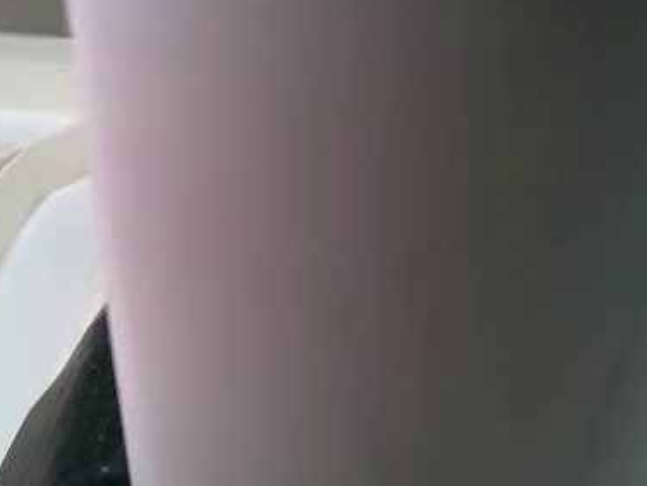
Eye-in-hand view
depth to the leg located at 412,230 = 5cm
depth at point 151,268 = 6cm
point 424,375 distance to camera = 6cm
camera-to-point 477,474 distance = 6cm
